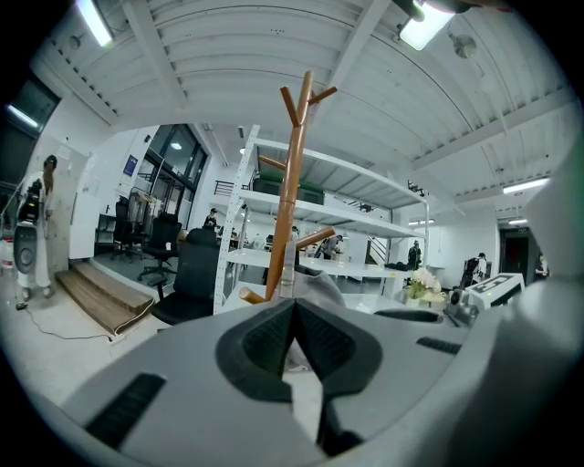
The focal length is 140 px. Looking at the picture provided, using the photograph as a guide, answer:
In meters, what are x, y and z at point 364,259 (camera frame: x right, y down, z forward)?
(2.125, 0.762, 3.721)

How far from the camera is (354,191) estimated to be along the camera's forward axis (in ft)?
4.70

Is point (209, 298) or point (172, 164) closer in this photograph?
point (209, 298)

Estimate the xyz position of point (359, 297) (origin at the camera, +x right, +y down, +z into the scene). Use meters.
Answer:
(0.800, 0.769, 1.459)

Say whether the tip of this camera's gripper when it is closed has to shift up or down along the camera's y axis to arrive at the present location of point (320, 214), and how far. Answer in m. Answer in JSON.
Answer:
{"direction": "up", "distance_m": 0.204}

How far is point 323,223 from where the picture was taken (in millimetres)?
1504

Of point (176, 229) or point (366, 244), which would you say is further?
point (366, 244)

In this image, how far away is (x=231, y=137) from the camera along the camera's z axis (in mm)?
4354

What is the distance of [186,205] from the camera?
454.3 cm

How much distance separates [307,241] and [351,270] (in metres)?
0.84

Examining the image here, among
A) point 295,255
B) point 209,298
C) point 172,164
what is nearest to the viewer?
point 295,255

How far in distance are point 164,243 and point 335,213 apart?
253.5 centimetres

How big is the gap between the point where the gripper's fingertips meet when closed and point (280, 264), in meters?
0.13

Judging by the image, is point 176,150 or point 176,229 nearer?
point 176,229

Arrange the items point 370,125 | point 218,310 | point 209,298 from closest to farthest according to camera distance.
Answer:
point 218,310 < point 209,298 < point 370,125

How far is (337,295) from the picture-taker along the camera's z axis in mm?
201

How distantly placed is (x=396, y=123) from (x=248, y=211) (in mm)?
2173

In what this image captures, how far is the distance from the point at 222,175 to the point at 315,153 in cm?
601.3

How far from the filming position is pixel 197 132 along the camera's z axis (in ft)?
12.07

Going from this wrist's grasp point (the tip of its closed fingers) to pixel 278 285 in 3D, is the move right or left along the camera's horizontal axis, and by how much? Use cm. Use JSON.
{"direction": "left", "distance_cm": 3.0}

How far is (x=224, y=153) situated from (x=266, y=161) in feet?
22.40

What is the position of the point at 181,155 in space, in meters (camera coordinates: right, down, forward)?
(-3.812, -2.693, 3.575)

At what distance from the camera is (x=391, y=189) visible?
116.9 centimetres

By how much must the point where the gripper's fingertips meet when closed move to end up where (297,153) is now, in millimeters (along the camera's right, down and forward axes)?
(4, -218, 148)

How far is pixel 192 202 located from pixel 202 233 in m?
4.94

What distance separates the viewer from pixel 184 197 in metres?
4.37

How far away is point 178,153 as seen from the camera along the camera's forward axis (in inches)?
133.95
